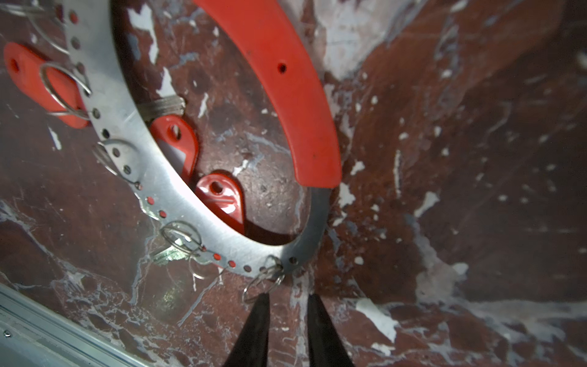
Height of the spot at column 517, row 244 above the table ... 0.00 meters
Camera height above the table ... 0.08 meters
